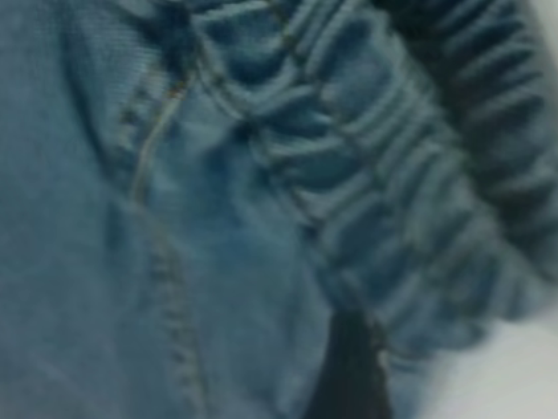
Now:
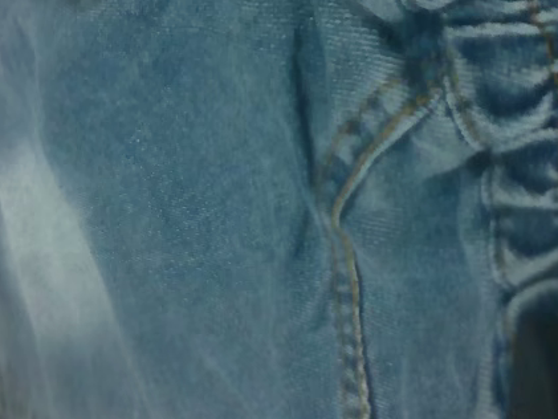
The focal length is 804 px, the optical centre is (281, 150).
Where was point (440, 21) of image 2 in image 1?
[186, 10]
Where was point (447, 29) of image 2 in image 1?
[193, 16]
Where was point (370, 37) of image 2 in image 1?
[128, 33]
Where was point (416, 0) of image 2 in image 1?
out of view
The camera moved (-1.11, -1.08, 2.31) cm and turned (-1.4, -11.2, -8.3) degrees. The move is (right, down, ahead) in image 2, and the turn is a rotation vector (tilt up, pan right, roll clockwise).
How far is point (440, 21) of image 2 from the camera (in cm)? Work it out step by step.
In image 1: (186, 10)
Lens distortion: small
Corrected for the turn = (186, 10) rotated by (1.4, 11.2, 8.3) degrees = (366, -11)
Parallax in x = 366 − 440 = -74 px
Pixels from centre = 366 − 281 = 85 px
Depth = (focal length × move right − pixels from centre × move ahead) ÷ parallax = (804 × (-1.11) − 85 × 2.31) ÷ (-74) = (-892.44 − 196.35) ÷ (-74) = -1088.79 ÷ (-74) = 14.7 cm
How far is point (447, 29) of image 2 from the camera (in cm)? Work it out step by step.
In image 1: (193, 16)
Lens distortion: small
Corrected for the turn = (193, 16) rotated by (1.4, 11.2, 8.3) degrees = (372, -4)
Parallax in x = 372 − 447 = -75 px
Pixels from centre = 372 − 281 = 91 px
Depth = (focal length × move right − pixels from centre × move ahead) ÷ parallax = (804 × (-1.11) − 91 × 2.31) ÷ (-75) = (-892.44 − 210.21) ÷ (-75) = -1102.65 ÷ (-75) = 14.7 cm
